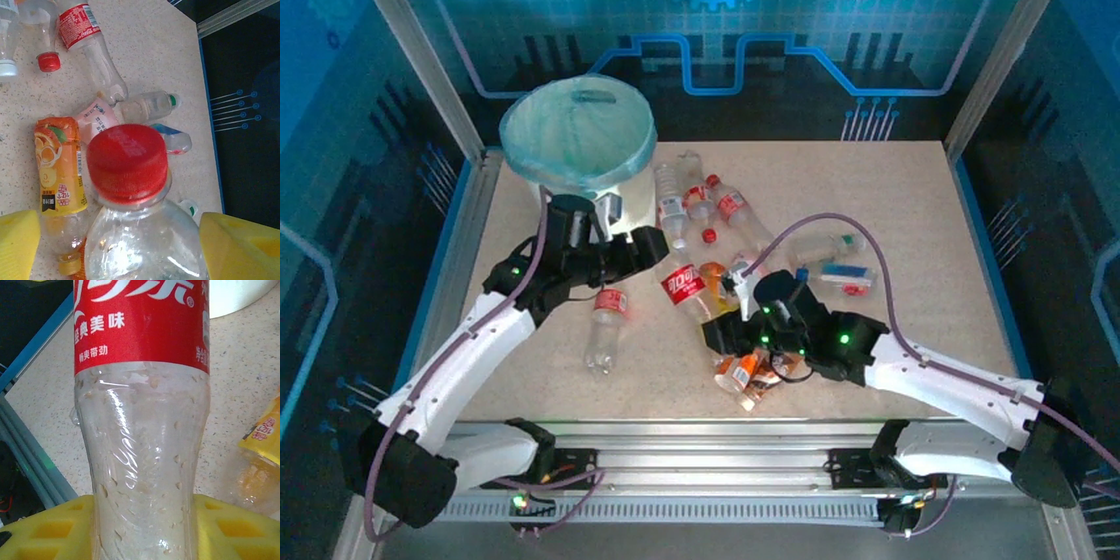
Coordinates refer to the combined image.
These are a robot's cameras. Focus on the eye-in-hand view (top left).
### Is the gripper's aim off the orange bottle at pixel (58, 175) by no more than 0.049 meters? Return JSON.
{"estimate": false}

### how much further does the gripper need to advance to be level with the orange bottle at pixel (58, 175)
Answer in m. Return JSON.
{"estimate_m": 0.162}

